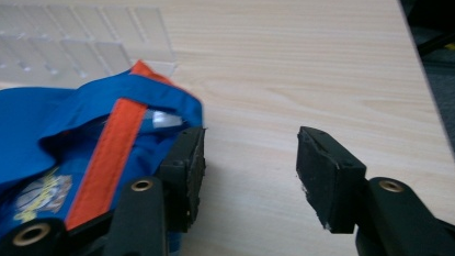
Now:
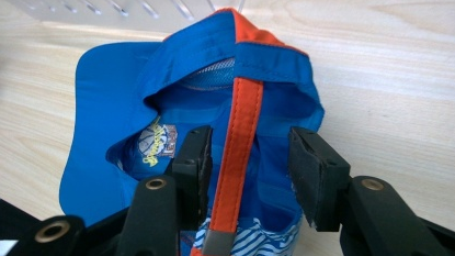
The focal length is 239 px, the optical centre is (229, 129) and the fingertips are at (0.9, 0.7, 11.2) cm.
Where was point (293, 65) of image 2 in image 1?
[179, 100]
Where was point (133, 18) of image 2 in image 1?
[61, 76]
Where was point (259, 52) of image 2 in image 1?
[148, 84]
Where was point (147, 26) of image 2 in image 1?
[72, 84]
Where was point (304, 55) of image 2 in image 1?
[192, 98]
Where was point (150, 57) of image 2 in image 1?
[61, 102]
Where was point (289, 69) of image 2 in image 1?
[175, 102]
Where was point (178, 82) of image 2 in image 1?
[86, 130]
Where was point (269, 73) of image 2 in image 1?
[155, 100]
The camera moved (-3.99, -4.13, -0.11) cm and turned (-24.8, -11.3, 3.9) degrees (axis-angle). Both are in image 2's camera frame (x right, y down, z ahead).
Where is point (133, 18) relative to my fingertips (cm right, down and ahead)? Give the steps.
Same point in image 1: (61, 76)
Lens distortion: small
Without the rotation = (61, 76) rotated by (24.8, 11.3, -3.9) degrees = (93, -25)
Parallax in y = -25 - 18 = -43 px
Pixels from centre = -25 - 129 = -154 px
Depth = (focal length · move down - pixels from centre · move ahead) / parallax = (239 · (-4.13) - (-154) · (-0.11)) / (-43) = (-987.07 - 16.94) / (-43) = -1004.01 / (-43) = 23.3 cm
Right of the camera ≈ -9.5 cm
Down from the camera ≈ -10.9 cm
From the fingertips = (right, down, depth) - fingertips = (-9.5, -10.9, 23.3) - (0.9, 0.7, 11.2) = (-10.4, -11.6, 12.1) cm
Would closing now pinch that exact spot? no
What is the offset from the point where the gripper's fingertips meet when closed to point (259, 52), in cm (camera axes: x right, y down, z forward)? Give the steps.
Same point in image 1: (148, 84)
Lens distortion: small
Without the rotation = (148, 84) rotated by (24.8, 11.3, -3.9) degrees = (181, -30)
Parallax in y = -30 - 52 = -82 px
Pixels from centre = -30 - 129 = -159 px
Depth = (focal length · move down - pixels from centre · move ahead) / parallax = (239 · (-4.13) - (-159) · (-0.11)) / (-82) = (-987.07 - 17.49) / (-82) = -1004.56 / (-82) = 12.3 cm
Right of the camera = (x - centre x) · depth / focal length = (259 - 229) · 12.3 / 239 = 1.5 cm
Down from the camera = (y - centre y) · depth / focal length = (52 - 129) · 12.3 / 239 = -4.0 cm
From the fingertips = (right, down, depth) - fingertips = (1.5, -4.0, 12.3) - (0.9, 0.7, 11.2) = (0.6, -4.7, 1.1) cm
Would closing now pinch that exact spot? no
